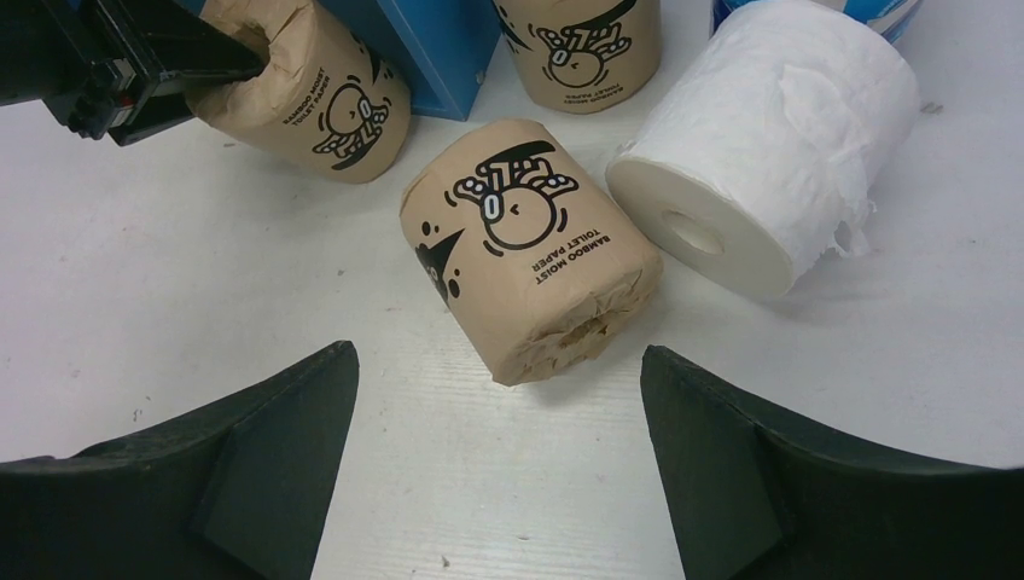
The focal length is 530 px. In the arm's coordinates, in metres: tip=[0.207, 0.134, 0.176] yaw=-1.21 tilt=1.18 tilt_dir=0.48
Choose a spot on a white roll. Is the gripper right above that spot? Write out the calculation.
White roll: pixel (744, 172)
Where the gripper would land: (584, 401)
Offset right in the picture ≈ 0.085 m
Offset up in the picture ≈ 0.084 m
Picture right, in the arm's axes = (cos(yaw), sin(yaw)) = (cos(-1.21), sin(-1.21)) = (0.353, -0.936)
Picture up, in the arm's axes = (-sin(yaw), cos(yaw)) = (0.936, 0.353)
Move = offset right · picture right + offset up · picture up = 0.085 · (0.353, -0.936) + 0.084 · (0.936, 0.353) = (0.109, -0.050) m
Target = tip + move = (0.207, 0.134) + (0.109, -0.050) = (0.316, 0.084) m
Length of the move = √(0.109² + (-0.050)²) = 0.120 m
Lined up (within 0.02 m)? 0.120 ≥ 0.02, so no
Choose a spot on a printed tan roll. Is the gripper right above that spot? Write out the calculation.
Printed tan roll: pixel (542, 265)
Where the gripper would land: (584, 401)
Offset right in the picture ≈ -0.003 m
Offset up in the picture ≈ 0.054 m
Picture right, in the arm's axes = (cos(yaw), sin(yaw)) = (cos(-1.21), sin(-1.21)) = (0.353, -0.936)
Picture up, in the arm's axes = (-sin(yaw), cos(yaw)) = (0.936, 0.353)
Move = offset right · picture right + offset up · picture up = -0.003 · (0.353, -0.936) + 0.054 · (0.936, 0.353) = (0.049, 0.022) m
Target = tip + move = (0.207, 0.134) + (0.049, 0.022) = (0.256, 0.156) m
Length of the move = √(0.049² + 0.022²) = 0.054 m
Lined up (within 0.02 m)? 0.054 ≥ 0.02, so no
